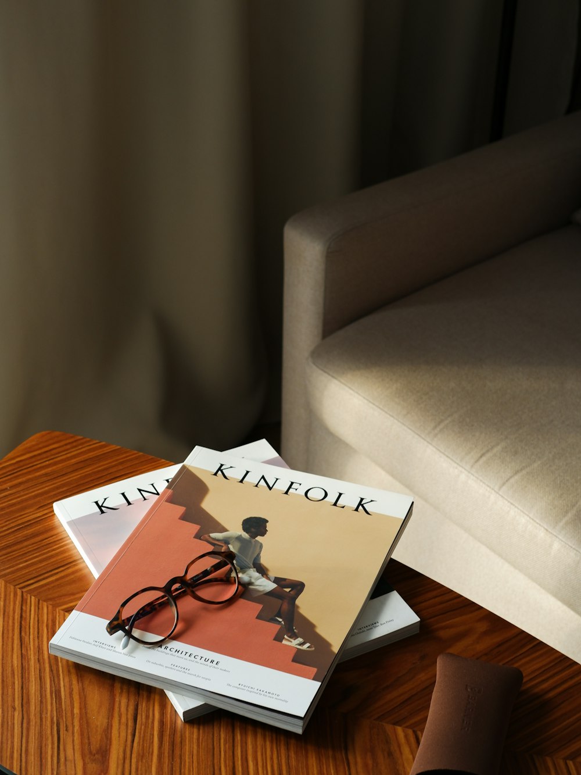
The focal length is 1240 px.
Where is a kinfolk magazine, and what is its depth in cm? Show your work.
Location: (260, 618)
Edge pixels: (59, 655), (409, 506)
Apparent size = sqrt((409 - 59)^2 + (655 - 506)^2) = 380 px
True size: about 35.5 cm
Distance from the camera = focal length * true size / apparent size = 1240 * 35.5 / 380 = 115.8 cm
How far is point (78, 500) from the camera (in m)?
1.286
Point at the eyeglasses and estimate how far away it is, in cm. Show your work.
Location: (167, 597)
Edge pixels: (109, 633), (233, 563)
Apparent size = sqrt((233 - 109)^2 + (633 - 563)^2) = 142 px
True size: about 13.0 cm
Distance from the camera = focal length * true size / apparent size = 1240 * 13.0 / 142 = 113.5 cm
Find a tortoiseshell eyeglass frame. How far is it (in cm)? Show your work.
Location: (175, 595)
Edge pixels: (108, 633), (232, 563)
Apparent size = sqrt((232 - 108)^2 + (633 - 563)^2) = 142 px
True size: about 13.0 cm
Distance from the camera = focal length * true size / apparent size = 1240 * 13.0 / 142 = 113.5 cm
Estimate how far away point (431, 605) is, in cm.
119.7
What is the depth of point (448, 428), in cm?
159.5
